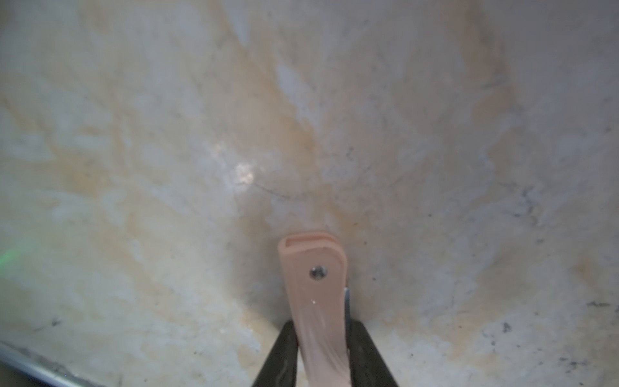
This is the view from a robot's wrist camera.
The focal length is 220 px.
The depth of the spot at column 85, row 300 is 84 mm.
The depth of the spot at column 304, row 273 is 71 mm.
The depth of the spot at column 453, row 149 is 63 mm.
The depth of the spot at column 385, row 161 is 64 mm.
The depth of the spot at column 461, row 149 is 63 mm.
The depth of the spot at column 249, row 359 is 100 mm.
